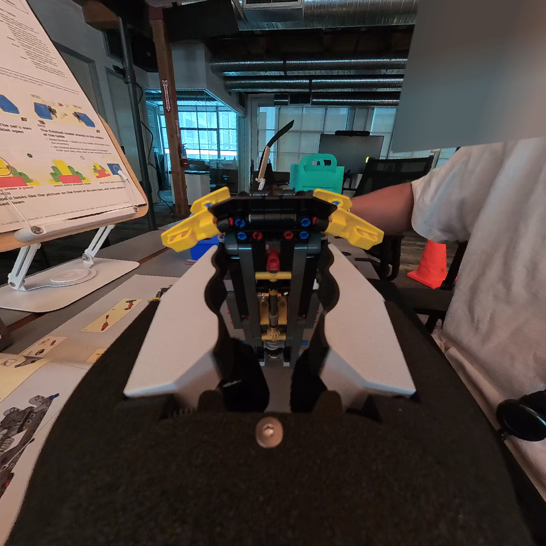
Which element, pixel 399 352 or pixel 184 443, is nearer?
pixel 184 443

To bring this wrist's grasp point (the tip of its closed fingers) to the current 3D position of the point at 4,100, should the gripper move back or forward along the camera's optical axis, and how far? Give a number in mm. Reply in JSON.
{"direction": "forward", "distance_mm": 189}

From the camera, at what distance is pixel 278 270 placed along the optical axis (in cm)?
13.7

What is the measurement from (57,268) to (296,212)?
0.631 m

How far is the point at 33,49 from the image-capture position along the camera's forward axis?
0.403 m

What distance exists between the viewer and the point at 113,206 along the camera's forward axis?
0.460 metres

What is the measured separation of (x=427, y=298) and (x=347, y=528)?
0.561 m

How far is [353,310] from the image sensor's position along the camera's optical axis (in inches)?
3.46

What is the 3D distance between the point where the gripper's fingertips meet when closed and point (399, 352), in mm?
98

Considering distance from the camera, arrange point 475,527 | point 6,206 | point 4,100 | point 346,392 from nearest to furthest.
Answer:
point 475,527, point 346,392, point 6,206, point 4,100

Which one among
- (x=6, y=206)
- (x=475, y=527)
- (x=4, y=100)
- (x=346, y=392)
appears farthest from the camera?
(x=4, y=100)

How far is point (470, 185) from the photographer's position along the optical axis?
0.348 m

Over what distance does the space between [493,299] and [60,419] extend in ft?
1.300

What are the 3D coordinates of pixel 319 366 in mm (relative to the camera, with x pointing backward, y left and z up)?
(-72, -15, -30)

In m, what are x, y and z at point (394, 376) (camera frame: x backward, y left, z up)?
(-0.065, -0.034, -0.029)

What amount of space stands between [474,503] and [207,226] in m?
0.128

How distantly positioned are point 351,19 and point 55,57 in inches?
146.06

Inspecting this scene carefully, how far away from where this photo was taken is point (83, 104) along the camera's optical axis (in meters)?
0.461

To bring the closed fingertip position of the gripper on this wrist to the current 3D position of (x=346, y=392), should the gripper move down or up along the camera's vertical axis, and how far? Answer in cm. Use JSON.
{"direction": "down", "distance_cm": 4.9}

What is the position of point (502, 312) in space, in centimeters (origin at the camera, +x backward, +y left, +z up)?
(-27.0, -27.1, -4.6)

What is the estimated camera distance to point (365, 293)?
96 mm

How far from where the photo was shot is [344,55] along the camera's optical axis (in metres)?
4.181

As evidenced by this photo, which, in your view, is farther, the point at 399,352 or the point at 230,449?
the point at 399,352

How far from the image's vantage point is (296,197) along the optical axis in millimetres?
114

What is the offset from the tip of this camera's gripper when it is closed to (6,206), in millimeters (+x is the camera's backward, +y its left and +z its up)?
(-159, 362, 77)

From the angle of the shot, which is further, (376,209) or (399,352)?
(376,209)

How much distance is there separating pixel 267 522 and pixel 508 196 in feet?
1.311
